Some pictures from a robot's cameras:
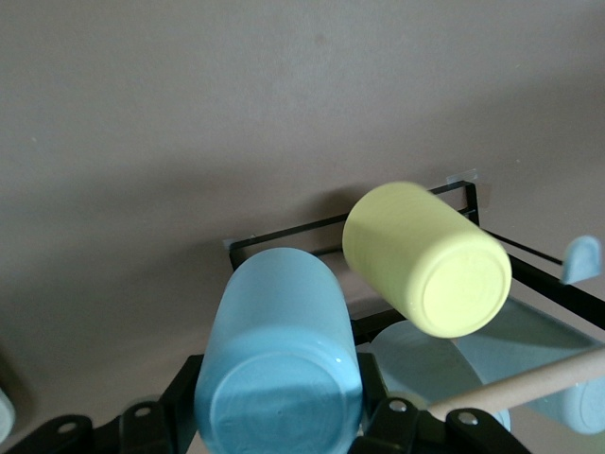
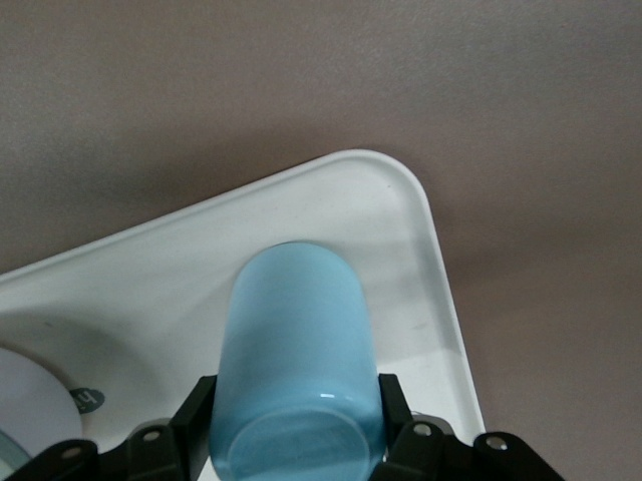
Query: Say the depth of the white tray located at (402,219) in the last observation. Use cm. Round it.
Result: 19
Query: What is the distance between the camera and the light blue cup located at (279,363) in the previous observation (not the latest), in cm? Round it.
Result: 12
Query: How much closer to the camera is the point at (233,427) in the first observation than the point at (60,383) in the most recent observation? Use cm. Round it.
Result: 7
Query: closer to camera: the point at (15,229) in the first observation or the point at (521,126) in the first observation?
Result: point at (15,229) in the first observation
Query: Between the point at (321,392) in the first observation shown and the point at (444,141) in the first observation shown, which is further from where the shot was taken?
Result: point at (444,141) in the first observation shown
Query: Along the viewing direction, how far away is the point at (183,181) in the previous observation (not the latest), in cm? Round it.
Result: 30
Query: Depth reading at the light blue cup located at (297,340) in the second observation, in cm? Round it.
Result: 13
